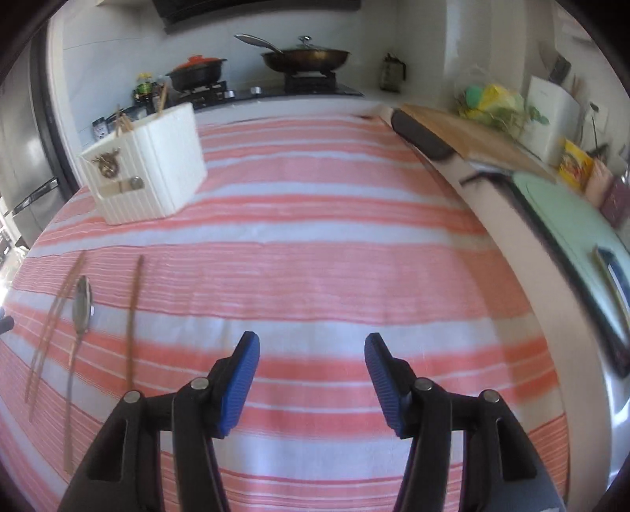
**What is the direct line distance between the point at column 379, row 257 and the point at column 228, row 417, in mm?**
Roughly 177 millimetres

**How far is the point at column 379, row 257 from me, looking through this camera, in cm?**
Roughly 20.8 centimetres

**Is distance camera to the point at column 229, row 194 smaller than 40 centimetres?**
Yes

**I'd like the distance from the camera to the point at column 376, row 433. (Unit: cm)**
Roughly 11.6 centimetres

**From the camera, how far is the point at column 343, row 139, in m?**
Roughly 0.415 metres

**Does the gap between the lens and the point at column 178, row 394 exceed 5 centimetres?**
Yes

